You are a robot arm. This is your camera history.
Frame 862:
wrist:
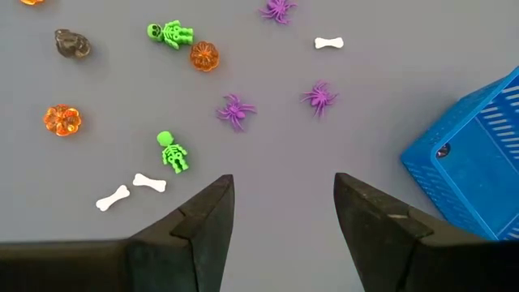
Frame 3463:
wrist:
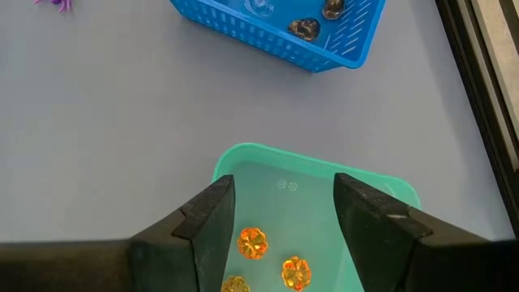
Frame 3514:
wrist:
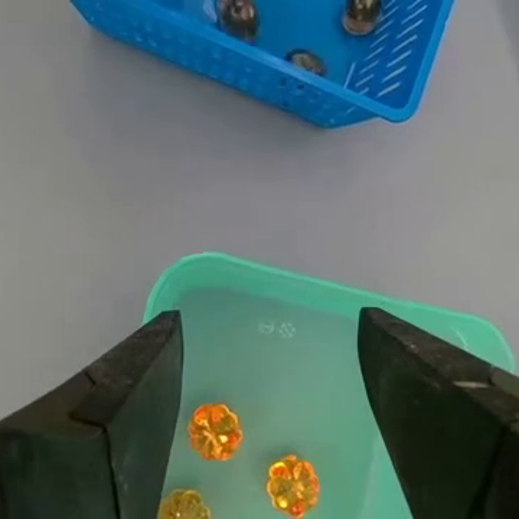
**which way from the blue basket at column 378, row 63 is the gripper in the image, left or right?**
left

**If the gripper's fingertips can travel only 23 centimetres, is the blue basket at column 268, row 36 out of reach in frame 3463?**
nope

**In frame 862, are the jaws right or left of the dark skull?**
right

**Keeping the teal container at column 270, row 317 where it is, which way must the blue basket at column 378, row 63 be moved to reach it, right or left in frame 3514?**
left

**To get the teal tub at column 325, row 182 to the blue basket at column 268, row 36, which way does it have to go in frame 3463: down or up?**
up

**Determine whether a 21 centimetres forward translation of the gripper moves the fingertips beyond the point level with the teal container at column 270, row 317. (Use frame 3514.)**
yep

